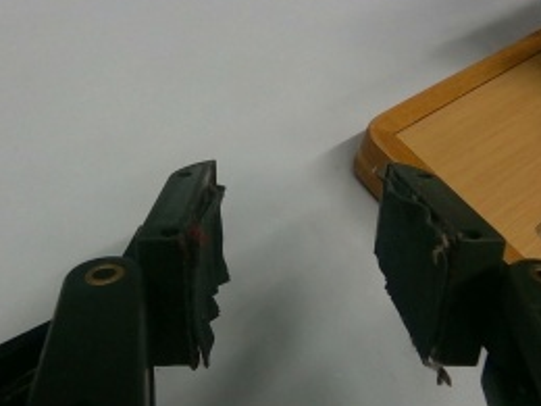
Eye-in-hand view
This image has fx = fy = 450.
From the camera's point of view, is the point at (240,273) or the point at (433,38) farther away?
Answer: the point at (433,38)
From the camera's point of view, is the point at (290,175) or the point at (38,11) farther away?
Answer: the point at (38,11)
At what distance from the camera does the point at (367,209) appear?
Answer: 15.2 cm
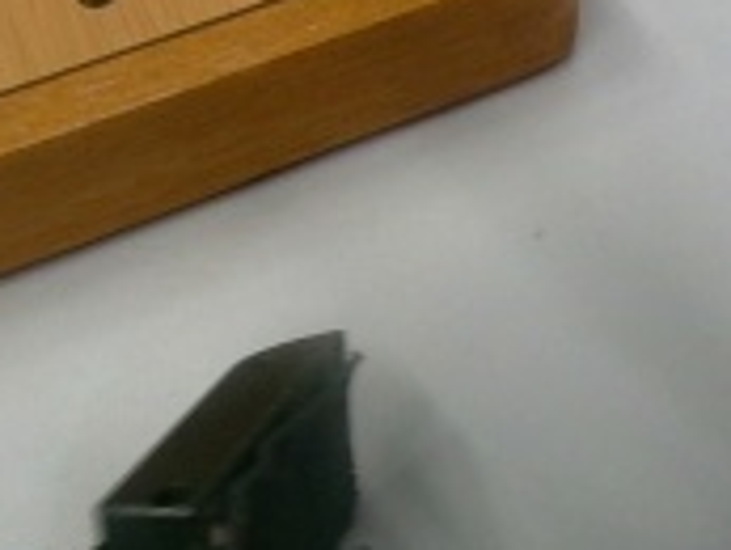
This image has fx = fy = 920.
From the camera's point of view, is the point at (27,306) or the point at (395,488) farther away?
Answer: the point at (27,306)
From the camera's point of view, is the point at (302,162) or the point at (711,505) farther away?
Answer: the point at (302,162)
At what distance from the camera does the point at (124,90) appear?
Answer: 14.8 cm
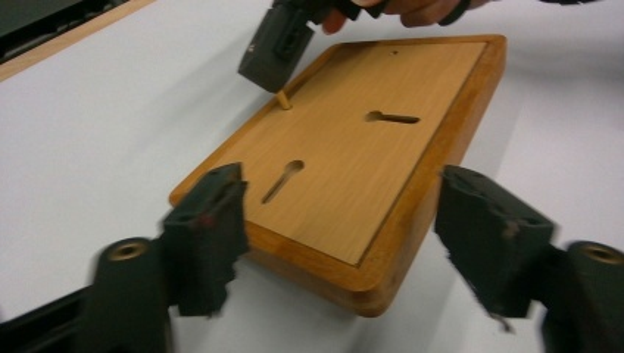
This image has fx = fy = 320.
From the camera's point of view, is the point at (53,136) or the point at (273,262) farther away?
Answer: the point at (53,136)
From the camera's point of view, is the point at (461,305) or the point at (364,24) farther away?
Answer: the point at (364,24)
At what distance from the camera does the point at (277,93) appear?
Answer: 18.4 cm
